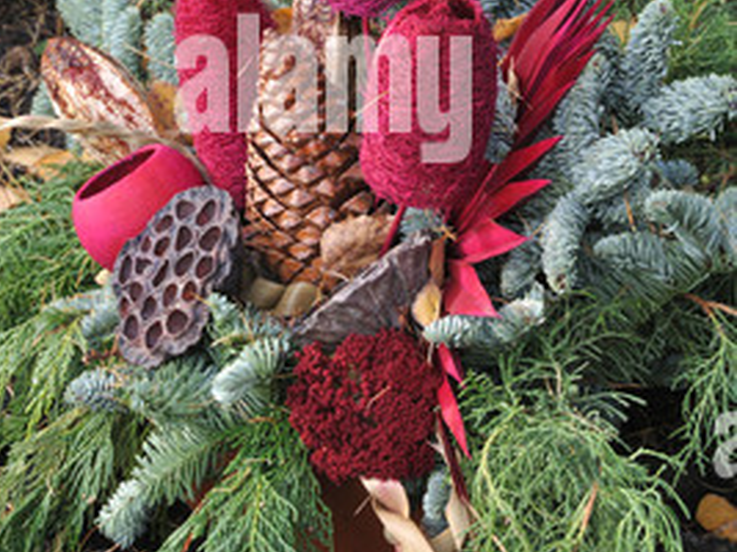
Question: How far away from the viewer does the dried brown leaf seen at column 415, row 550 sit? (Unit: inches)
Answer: About 39.5 inches.

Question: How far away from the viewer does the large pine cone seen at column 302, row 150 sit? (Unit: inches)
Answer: About 41.4 inches.

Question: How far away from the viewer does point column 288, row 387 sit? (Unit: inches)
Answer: About 41.0 inches.

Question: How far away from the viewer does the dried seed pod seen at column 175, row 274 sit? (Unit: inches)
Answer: About 41.2 inches.

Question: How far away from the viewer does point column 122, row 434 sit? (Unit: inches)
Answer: About 43.9 inches.

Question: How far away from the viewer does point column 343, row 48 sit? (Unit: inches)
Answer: About 42.1 inches.

